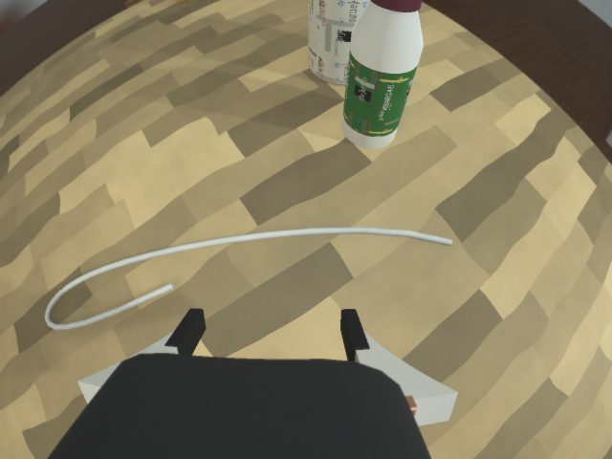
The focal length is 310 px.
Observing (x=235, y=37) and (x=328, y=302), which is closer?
(x=328, y=302)

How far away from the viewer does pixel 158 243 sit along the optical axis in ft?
0.683

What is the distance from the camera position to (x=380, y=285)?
195 mm

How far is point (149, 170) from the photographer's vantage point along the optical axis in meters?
0.233

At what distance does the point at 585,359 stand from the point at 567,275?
71 millimetres

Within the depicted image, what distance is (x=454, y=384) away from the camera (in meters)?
0.168

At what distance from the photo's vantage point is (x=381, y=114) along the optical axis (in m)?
0.199

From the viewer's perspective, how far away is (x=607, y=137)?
108.7cm

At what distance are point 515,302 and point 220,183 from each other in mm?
234

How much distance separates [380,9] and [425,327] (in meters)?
0.190

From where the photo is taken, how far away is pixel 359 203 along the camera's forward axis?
0.714 ft

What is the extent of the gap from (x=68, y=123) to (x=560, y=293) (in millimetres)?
498

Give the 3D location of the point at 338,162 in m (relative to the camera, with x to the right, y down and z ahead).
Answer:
(0.025, -0.051, 0.231)

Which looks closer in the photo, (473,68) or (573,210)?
(573,210)

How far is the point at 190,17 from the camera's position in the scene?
33.0cm

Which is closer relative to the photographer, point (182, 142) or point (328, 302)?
point (328, 302)

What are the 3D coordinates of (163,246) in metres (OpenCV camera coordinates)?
(-0.102, 0.012, 0.207)
